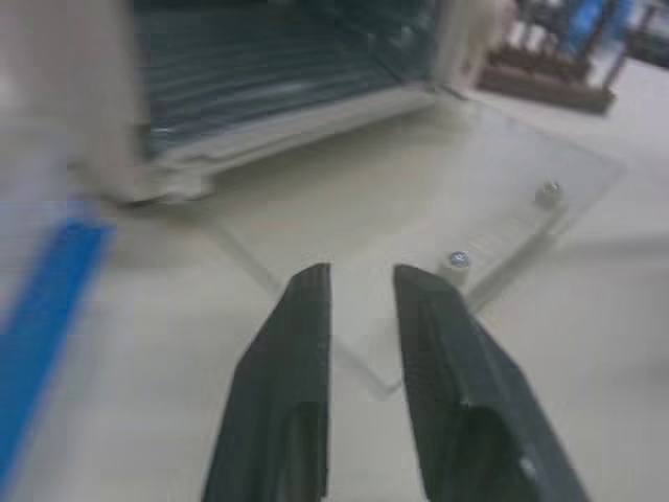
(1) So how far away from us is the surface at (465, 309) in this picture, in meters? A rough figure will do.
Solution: 0.07 m.
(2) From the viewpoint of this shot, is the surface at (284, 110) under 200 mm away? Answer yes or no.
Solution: No.
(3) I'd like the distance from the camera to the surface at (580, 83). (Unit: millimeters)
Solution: 463 mm.
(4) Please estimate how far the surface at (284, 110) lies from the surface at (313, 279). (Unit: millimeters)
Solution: 203 mm.
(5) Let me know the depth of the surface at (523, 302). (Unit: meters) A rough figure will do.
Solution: 0.22 m.
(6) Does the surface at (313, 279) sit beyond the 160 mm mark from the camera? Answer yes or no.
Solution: No.
